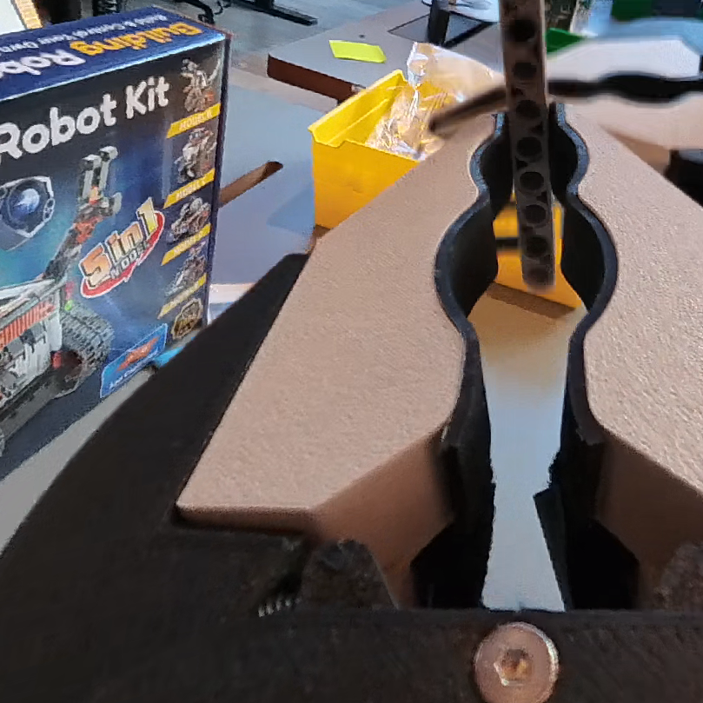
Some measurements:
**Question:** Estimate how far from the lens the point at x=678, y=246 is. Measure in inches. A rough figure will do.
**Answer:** The distance from the camera to the point at x=678, y=246 is 3 in.

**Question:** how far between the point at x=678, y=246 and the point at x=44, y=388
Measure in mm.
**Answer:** As the crow flies, the point at x=678, y=246 to the point at x=44, y=388 is 413 mm.

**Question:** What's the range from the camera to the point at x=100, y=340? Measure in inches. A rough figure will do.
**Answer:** The distance between the lens and the point at x=100, y=340 is 18 in.

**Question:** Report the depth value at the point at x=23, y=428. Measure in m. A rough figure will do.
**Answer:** The camera sees the point at x=23, y=428 at a depth of 0.45 m.

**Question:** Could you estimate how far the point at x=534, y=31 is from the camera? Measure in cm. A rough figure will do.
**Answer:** The distance from the camera to the point at x=534, y=31 is 11 cm.

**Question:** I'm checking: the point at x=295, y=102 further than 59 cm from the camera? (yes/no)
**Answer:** Yes

